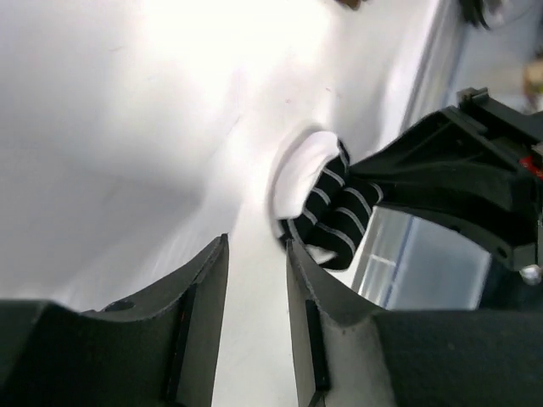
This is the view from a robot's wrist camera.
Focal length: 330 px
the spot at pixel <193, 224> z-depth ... 18 cm.
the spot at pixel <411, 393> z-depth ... 3 cm.
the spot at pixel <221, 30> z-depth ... 17 cm.
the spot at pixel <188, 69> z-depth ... 16 cm.
